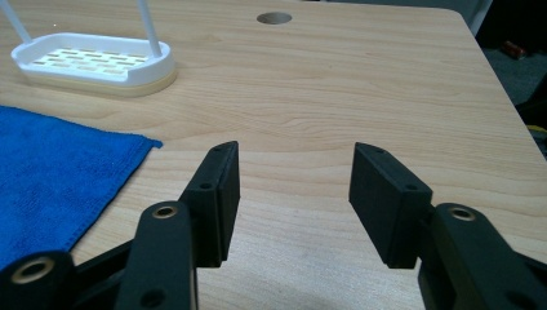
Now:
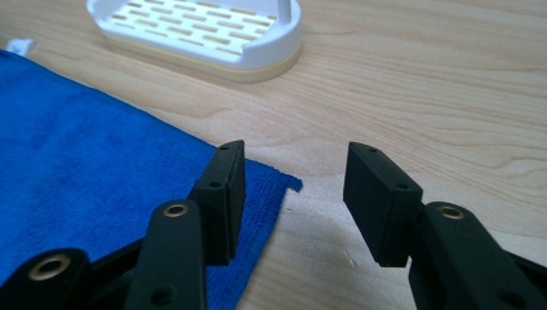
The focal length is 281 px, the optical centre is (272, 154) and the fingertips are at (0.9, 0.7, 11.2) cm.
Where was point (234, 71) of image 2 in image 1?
[124, 88]
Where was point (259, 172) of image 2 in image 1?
[133, 139]
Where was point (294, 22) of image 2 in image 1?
[165, 55]
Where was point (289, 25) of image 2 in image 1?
[161, 57]
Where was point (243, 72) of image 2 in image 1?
[130, 89]
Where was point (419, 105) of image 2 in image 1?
[245, 98]
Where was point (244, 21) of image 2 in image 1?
[136, 61]
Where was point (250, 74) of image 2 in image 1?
[136, 89]
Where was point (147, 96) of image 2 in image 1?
[58, 110]
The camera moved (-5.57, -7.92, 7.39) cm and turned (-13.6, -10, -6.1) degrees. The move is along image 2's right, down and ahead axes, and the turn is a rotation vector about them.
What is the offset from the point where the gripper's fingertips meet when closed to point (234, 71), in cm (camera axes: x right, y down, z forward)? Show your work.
Match in image 1: (124, 88)
Lens distortion: small
Corrected for the turn = (124, 88) rotated by (13.6, 10, 6.1) degrees = (183, 6)
Disparity in y = 6 - 71 = -65 px
Pixels from centre = 6 - 154 = -148 px
Depth = (focal length × move down - pixels from centre × move ahead) / disparity = (281 × (-7.92) - (-148) × 7.39) / (-65) = (-2225.52 - (-1093.72)) / (-65) = -1131.8 / (-65) = 17.4 cm
Right of the camera = (x - centre x) × depth / focal length = (234 - 272) × 17.4 / 281 = -2.4 cm
Down from the camera = (y - centre y) × depth / focal length = (71 - 154) × 17.4 / 281 = -5.1 cm
From the fingertips = (right, down, depth) - fingertips = (-2.4, -5.1, 17.4) - (0.9, 0.7, 11.2) = (-3.3, -5.8, 6.2) cm
Would the fingertips close on that exact spot? no
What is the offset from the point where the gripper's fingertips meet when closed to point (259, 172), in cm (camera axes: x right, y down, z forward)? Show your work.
Match in image 1: (133, 139)
Lens distortion: small
Corrected for the turn = (133, 139) rotated by (13.6, 10, 6.1) degrees = (191, 61)
Disparity in y = 61 - 172 = -111 px
Pixels from centre = 61 - 154 = -93 px
Depth = (focal length × move down - pixels from centre × move ahead) / disparity = (281 × (-7.92) - (-93) × 7.39) / (-111) = (-2225.52 - (-687.27)) / (-111) = -1538.25 / (-111) = 13.9 cm
Right of the camera = (x - centre x) × depth / focal length = (259 - 272) × 13.9 / 281 = -0.6 cm
Down from the camera = (y - centre y) × depth / focal length = (172 - 154) × 13.9 / 281 = 0.9 cm
From the fingertips = (right, down, depth) - fingertips = (-0.6, 0.9, 13.9) - (0.9, 0.7, 11.2) = (-1.5, 0.2, 2.7) cm
Would the fingertips close on that exact spot? no
